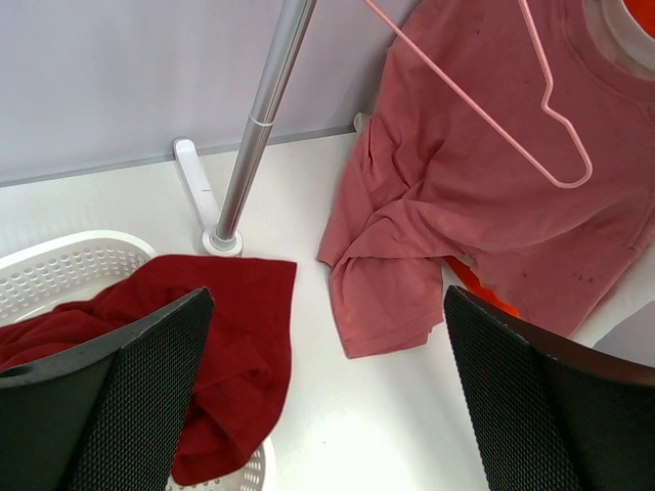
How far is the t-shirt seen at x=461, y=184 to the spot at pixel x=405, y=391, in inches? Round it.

About 12 inches.

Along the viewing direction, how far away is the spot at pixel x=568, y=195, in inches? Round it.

Estimated at 18 inches.

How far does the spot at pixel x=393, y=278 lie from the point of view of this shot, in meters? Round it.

0.61 meters or so.

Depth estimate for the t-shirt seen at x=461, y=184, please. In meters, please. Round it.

The t-shirt seen at x=461, y=184 sits about 0.60 meters away.

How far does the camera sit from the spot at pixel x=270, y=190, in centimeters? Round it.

Its depth is about 64 centimeters.

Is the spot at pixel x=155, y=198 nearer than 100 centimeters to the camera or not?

yes

